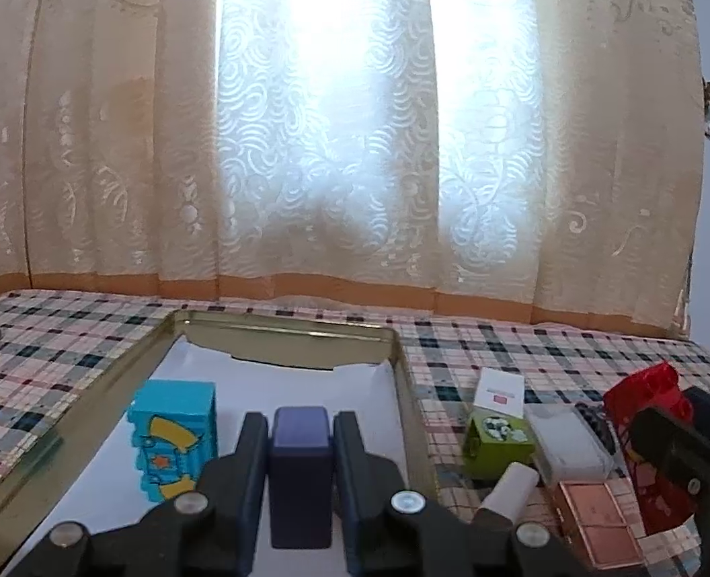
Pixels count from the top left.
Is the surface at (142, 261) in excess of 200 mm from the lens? Yes
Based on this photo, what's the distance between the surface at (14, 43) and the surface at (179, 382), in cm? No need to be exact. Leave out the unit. 58
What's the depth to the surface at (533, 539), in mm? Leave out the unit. 65
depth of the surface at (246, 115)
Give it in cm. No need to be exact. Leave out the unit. 43
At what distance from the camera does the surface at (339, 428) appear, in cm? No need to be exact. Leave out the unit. 11
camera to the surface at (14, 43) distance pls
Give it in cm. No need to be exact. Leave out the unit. 35
